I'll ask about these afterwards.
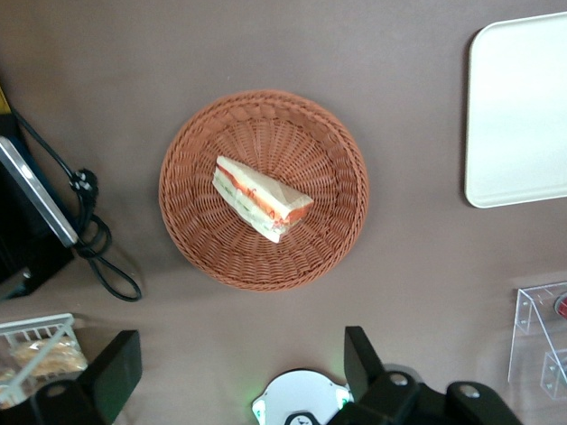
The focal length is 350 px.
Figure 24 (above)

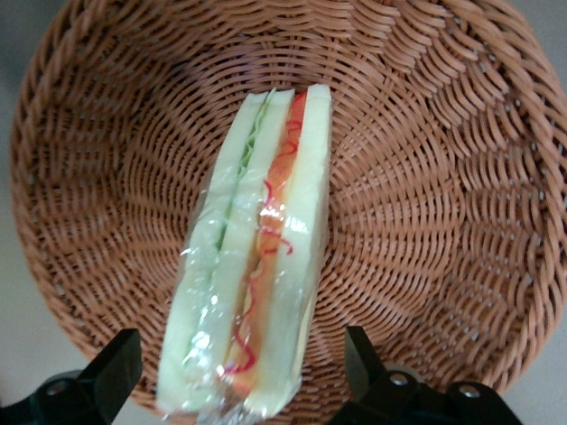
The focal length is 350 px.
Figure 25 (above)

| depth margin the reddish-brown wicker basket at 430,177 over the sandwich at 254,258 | 6 cm |
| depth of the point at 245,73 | 20 cm |
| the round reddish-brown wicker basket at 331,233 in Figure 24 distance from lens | 54 cm |
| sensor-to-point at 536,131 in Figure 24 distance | 52 cm |
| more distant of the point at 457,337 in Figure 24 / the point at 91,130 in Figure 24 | The point at 457,337 in Figure 24 |
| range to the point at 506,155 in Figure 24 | 53 cm |
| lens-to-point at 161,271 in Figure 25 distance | 24 cm |
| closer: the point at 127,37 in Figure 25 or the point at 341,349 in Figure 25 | The point at 127,37 in Figure 25 |
